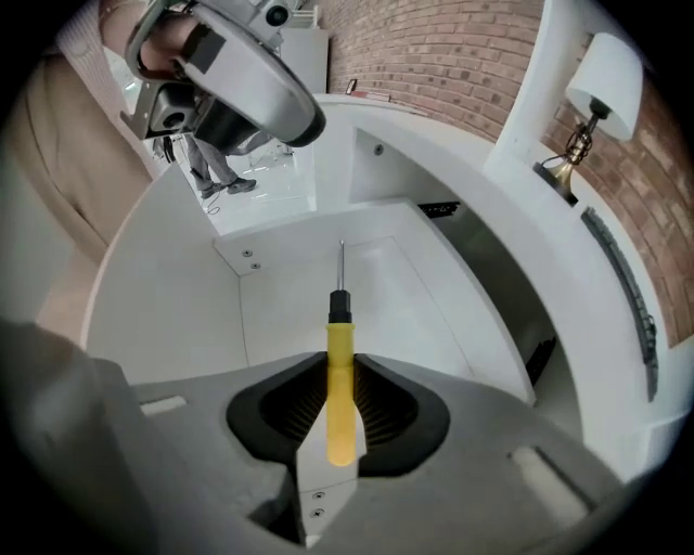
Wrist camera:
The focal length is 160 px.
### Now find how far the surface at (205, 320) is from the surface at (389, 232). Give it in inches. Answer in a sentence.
The direct distance between the surface at (389, 232) and the surface at (205, 320) works out to 12.2 inches.

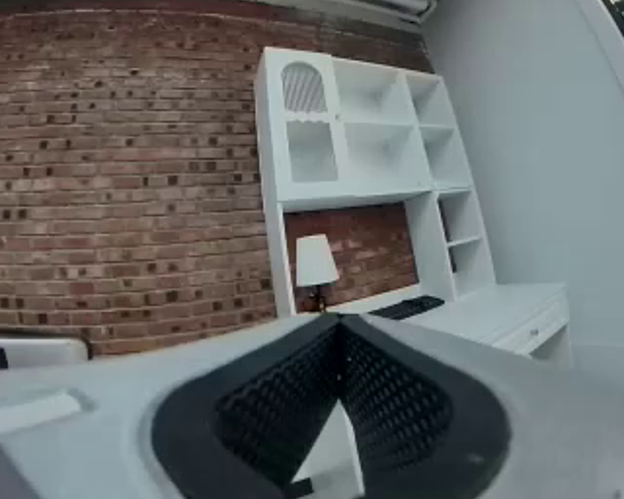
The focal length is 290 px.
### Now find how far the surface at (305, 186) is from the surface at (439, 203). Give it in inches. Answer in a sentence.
The direct distance between the surface at (439, 203) and the surface at (305, 186) works out to 34.0 inches.

